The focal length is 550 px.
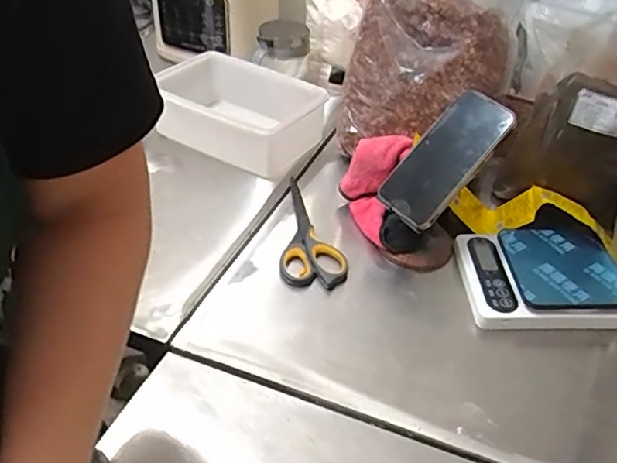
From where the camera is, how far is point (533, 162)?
0.672 metres

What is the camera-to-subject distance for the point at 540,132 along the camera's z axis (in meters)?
0.651

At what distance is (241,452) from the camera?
0.459 m

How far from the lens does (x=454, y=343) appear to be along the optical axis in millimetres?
552

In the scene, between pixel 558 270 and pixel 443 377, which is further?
pixel 558 270

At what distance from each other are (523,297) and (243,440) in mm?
311

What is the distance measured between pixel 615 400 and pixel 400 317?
0.732ft

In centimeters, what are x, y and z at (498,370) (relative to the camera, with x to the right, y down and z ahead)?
(18.7, 13.7, 52.8)

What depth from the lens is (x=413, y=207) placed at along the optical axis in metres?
0.597

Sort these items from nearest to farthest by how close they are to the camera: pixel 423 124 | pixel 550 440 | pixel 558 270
pixel 550 440 < pixel 558 270 < pixel 423 124

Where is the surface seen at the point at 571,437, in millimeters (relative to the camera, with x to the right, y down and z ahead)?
(232, 182, 465)

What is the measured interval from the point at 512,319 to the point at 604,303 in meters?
0.099

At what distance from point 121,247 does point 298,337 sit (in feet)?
0.787

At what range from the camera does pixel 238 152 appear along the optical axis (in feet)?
2.446

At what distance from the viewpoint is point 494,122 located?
57.3 cm

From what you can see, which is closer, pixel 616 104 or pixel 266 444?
pixel 266 444

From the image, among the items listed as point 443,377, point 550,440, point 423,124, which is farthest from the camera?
point 423,124

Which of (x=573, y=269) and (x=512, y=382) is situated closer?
(x=512, y=382)

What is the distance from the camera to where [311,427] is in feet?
1.556

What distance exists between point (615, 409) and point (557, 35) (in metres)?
0.411

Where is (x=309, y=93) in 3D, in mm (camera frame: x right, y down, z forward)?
(2, -191, 772)

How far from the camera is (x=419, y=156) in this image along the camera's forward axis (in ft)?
2.024

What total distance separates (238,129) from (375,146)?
18.3cm
